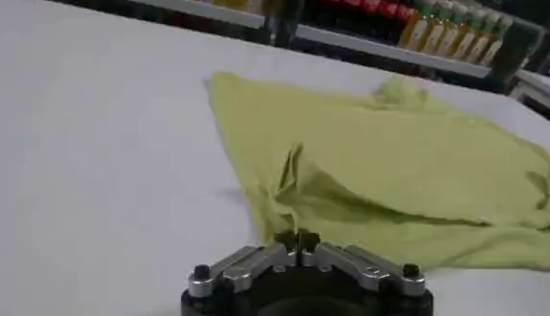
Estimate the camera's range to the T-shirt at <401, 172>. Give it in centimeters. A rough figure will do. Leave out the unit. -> 34
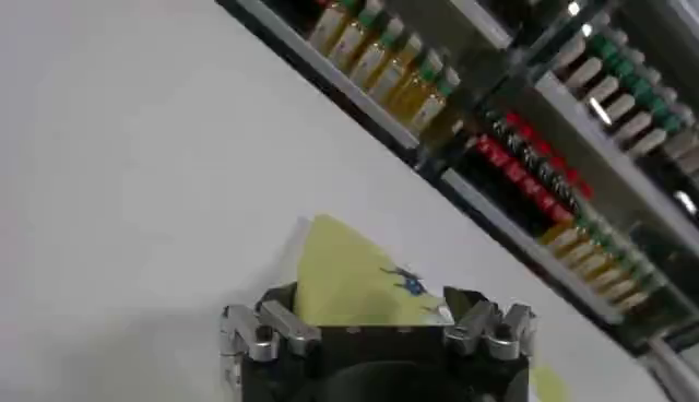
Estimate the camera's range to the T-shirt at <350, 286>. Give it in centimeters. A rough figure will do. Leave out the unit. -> 27
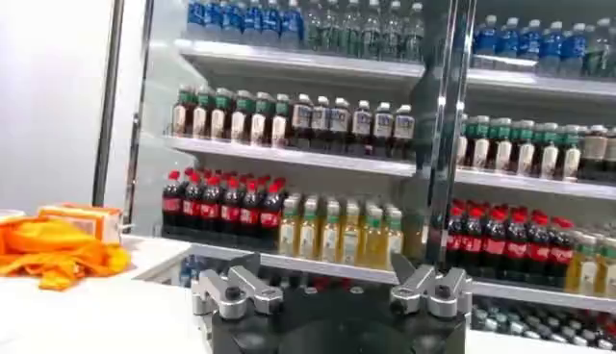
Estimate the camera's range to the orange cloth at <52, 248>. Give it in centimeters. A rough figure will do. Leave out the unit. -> 60
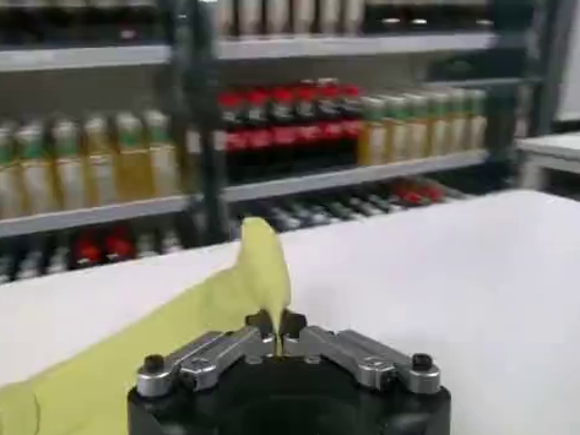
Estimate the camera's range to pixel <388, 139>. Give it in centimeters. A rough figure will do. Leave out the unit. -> 124
